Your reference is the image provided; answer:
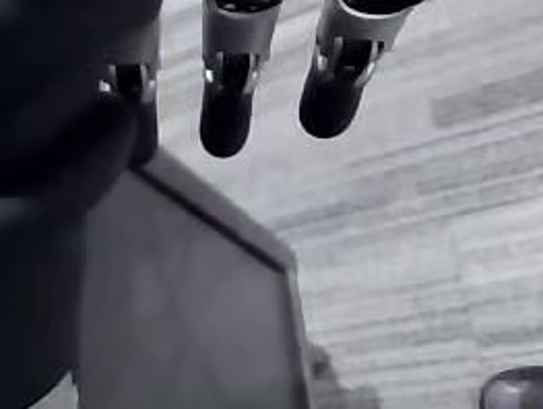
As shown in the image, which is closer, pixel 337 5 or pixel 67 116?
pixel 67 116

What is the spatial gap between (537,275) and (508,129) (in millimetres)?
141

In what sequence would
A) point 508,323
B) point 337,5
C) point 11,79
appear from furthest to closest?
1. point 508,323
2. point 337,5
3. point 11,79

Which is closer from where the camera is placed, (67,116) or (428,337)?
(67,116)

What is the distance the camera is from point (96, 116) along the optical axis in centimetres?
6.7

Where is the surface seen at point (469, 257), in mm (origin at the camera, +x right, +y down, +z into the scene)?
(178, 51, 632)

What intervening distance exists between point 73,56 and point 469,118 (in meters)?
0.648

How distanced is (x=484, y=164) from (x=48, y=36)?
636 mm

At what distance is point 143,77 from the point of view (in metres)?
0.132

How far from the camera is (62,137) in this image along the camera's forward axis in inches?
2.41

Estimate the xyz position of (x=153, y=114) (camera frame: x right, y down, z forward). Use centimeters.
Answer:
(-2.8, -2.1, 14.8)

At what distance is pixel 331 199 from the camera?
2.255 ft

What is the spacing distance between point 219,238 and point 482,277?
1.264 feet

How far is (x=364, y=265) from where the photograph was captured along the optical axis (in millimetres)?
657

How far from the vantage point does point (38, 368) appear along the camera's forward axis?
69 mm

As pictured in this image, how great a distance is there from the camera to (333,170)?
0.697 meters

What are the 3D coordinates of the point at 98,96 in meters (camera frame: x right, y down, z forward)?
(-0.019, -0.012, 0.068)

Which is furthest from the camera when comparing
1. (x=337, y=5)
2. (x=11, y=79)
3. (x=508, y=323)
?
(x=508, y=323)

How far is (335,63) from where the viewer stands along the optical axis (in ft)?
0.524

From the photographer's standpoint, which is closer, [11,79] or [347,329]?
[11,79]

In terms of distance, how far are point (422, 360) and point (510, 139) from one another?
221 millimetres

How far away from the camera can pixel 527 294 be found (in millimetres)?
609

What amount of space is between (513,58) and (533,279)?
21.4 cm
